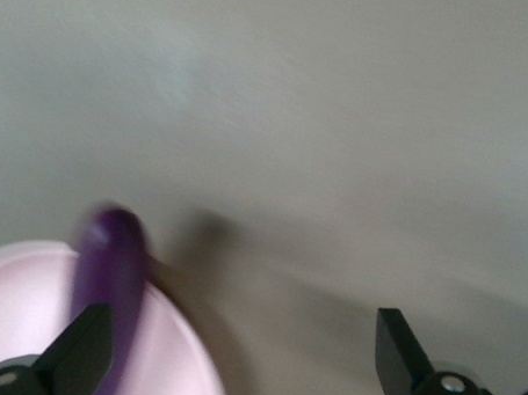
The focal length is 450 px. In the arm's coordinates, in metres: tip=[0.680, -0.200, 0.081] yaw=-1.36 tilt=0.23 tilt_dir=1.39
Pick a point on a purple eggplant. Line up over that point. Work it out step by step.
Purple eggplant: pixel (111, 285)
Going straight down, the gripper lands at: (286, 276)
Gap right in the image ~ -0.054 m
Gap up in the image ~ 0.016 m
Image right, in the arm's axes = (cos(yaw), sin(yaw)) = (cos(-1.36), sin(-1.36)) = (0.209, -0.978)
Image up, in the arm's axes = (-sin(yaw), cos(yaw)) = (0.978, 0.209)
Move = gap right * image right + gap up * image up = -0.054 * (0.209, -0.978) + 0.016 * (0.978, 0.209) = (0.004, 0.056) m
Target = tip + move = (0.680, -0.200) + (0.004, 0.056) = (0.684, -0.144) m
Distance to move = sqrt(0.004**2 + 0.056**2) = 0.056 m
Already lined up (within 0.02 m)? 0.056 >= 0.02, so no
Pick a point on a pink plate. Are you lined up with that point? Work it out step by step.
Pink plate: pixel (1, 320)
Going straight down, the gripper lands at: (286, 276)
Gap right in the image ~ -0.180 m
Gap up in the image ~ -0.032 m
Image right, in the arm's axes = (cos(yaw), sin(yaw)) = (cos(-1.36), sin(-1.36)) = (0.209, -0.978)
Image up, in the arm's axes = (-sin(yaw), cos(yaw)) = (0.978, 0.209)
Move = gap right * image right + gap up * image up = -0.180 * (0.209, -0.978) + (-0.032) * (0.978, 0.209) = (-0.069, 0.169) m
Target = tip + move = (0.680, -0.200) + (-0.069, 0.169) = (0.611, -0.031) m
Distance to move = sqrt((-0.069)**2 + 0.169**2) = 0.183 m
Lined up (within 0.02 m)? 0.183 >= 0.02, so no
